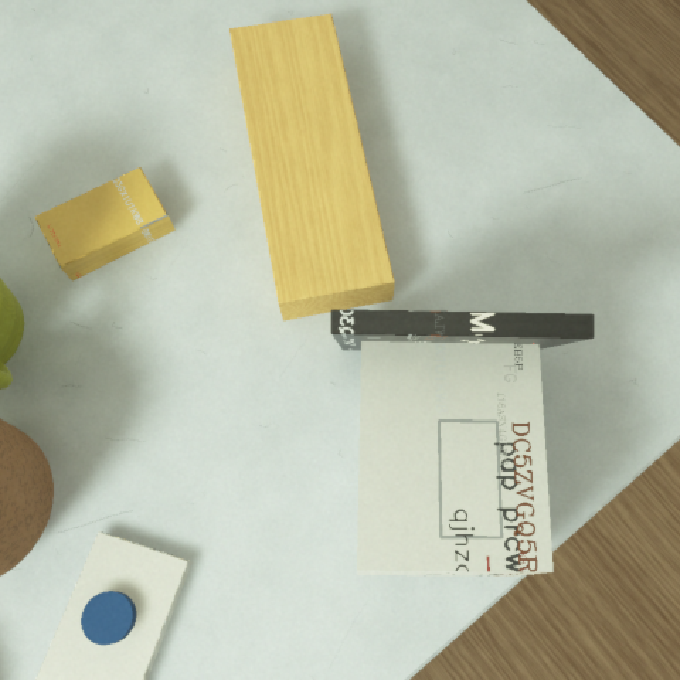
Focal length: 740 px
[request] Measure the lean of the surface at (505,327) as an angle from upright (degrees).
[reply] 74°.
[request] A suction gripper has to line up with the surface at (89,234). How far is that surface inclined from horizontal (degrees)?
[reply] 0°.
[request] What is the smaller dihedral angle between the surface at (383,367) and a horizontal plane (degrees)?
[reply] 0°.
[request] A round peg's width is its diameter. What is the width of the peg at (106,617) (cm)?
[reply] 2.7 centimeters.
